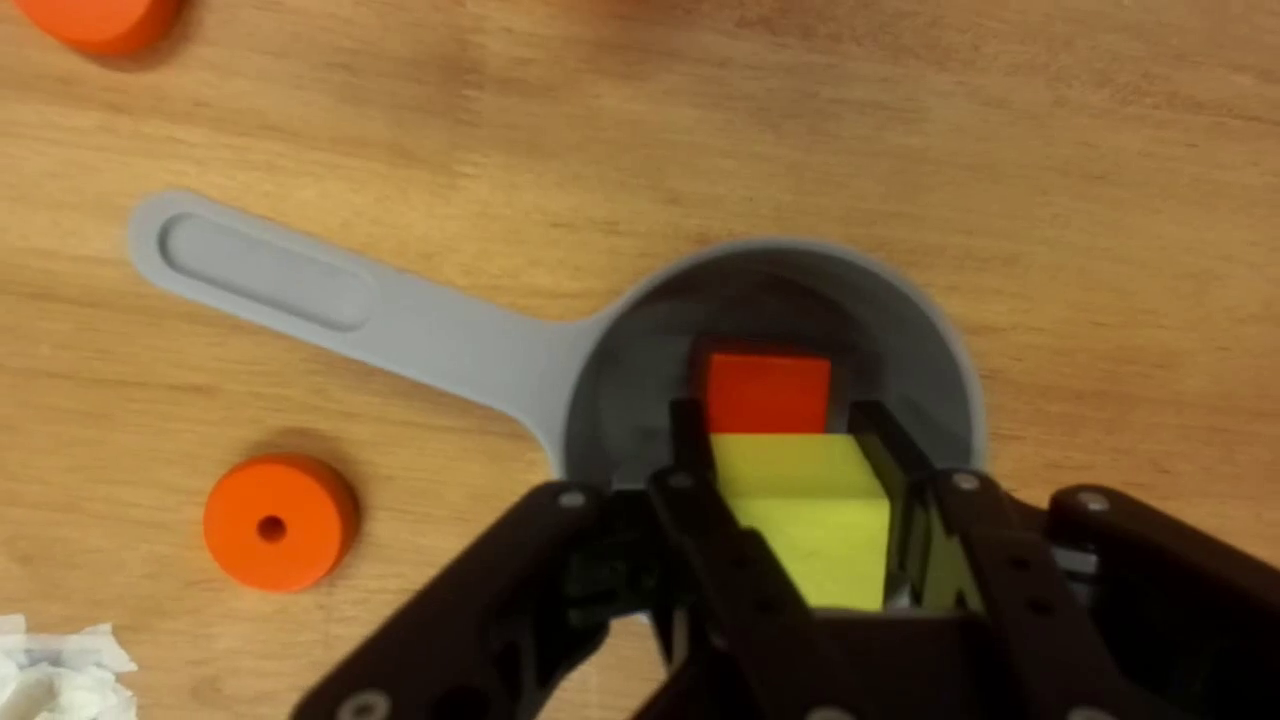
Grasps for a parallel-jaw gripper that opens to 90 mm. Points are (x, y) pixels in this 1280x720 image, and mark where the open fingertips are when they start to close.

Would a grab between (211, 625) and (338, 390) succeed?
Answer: Yes

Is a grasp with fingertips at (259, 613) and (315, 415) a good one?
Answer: Yes

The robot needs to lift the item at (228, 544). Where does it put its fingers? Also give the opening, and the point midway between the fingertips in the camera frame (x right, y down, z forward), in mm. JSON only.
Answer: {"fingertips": [[205, 433], [364, 592]], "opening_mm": 60, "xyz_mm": [-96, 41, 198]}

